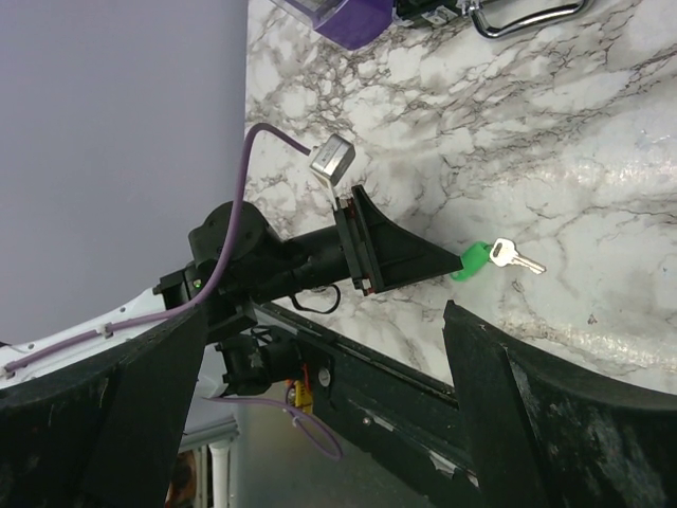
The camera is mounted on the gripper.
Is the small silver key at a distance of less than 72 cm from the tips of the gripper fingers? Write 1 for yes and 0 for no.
1

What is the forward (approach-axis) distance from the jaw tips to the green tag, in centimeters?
18.4 cm

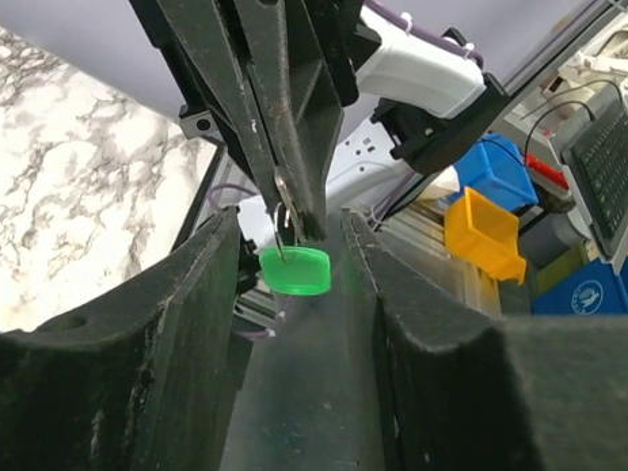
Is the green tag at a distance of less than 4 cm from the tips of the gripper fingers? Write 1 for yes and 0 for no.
1

